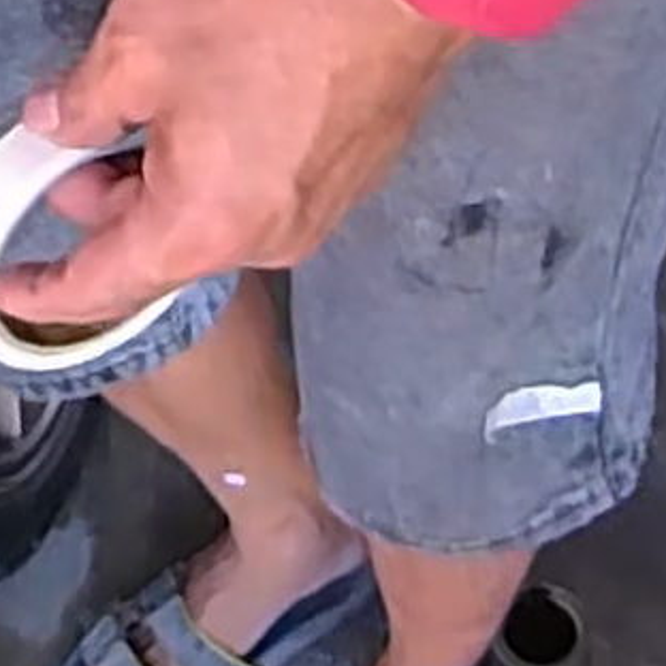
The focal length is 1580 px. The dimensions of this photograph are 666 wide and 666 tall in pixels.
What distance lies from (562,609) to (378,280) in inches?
20.22

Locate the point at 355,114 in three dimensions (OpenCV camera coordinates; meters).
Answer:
(0.006, -0.056, 0.415)

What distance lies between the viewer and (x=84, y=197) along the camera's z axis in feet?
1.561

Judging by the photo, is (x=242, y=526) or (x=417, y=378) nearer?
(x=417, y=378)

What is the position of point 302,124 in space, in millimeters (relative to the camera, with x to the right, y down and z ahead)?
(-8, -52, 410)

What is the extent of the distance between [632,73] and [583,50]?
32 mm

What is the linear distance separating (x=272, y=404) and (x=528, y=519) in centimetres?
23.7

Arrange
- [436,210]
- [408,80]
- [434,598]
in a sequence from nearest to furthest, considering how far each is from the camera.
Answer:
[408,80], [436,210], [434,598]

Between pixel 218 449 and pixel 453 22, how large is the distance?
1.688ft

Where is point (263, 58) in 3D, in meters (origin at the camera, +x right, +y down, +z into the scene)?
(-0.017, -0.068, 0.406)

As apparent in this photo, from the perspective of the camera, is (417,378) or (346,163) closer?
(346,163)

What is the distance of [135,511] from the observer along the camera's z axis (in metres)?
1.190

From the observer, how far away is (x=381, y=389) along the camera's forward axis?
61.7 centimetres

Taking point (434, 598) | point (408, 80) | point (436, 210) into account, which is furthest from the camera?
point (434, 598)

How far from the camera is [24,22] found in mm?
602

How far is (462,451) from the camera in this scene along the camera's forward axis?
0.642 metres

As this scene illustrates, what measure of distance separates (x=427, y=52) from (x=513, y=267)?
173 mm

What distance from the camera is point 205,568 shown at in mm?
1049

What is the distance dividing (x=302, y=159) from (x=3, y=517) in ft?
2.214

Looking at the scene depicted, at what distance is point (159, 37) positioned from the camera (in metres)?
0.414

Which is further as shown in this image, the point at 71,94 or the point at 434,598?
the point at 434,598

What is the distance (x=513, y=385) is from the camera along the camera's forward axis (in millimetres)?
635

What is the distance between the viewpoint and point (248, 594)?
1046mm
